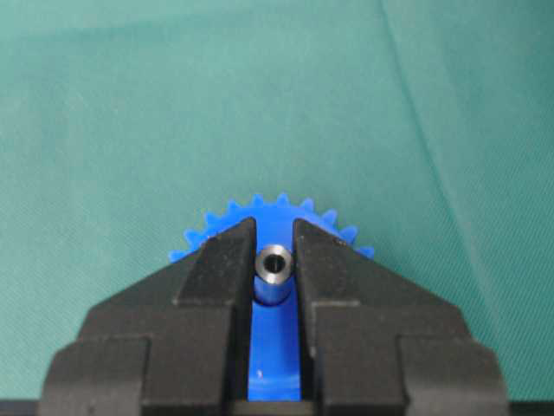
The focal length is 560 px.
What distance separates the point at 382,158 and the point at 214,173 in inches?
2.88

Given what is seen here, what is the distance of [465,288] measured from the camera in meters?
0.219

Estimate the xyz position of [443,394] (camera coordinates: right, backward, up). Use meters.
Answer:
(0.023, -0.078, -0.025)

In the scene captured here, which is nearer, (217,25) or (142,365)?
(142,365)

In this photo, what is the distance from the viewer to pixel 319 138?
24.9 cm

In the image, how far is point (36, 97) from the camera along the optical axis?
26.3 cm

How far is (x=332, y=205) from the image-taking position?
235mm

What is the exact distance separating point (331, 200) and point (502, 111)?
8.9 centimetres

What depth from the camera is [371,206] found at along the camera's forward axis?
0.770 feet

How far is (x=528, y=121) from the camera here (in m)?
0.249

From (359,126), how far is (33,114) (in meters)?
0.150

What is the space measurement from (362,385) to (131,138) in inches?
7.84

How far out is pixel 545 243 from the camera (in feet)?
0.740

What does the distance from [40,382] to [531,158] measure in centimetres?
21.9

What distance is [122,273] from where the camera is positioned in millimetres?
227

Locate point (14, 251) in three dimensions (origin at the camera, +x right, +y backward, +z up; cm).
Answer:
(-10.7, -23.2, -1.5)

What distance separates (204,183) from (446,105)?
0.374 ft

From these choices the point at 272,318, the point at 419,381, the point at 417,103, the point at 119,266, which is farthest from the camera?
the point at 417,103

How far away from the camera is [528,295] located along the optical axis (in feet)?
0.712

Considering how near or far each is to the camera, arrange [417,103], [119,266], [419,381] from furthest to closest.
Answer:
[417,103]
[119,266]
[419,381]

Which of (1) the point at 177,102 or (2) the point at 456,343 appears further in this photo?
(1) the point at 177,102

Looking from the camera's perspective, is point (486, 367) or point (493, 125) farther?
point (493, 125)

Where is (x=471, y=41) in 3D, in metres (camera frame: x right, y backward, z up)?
(0.094, -0.268, 0.083)
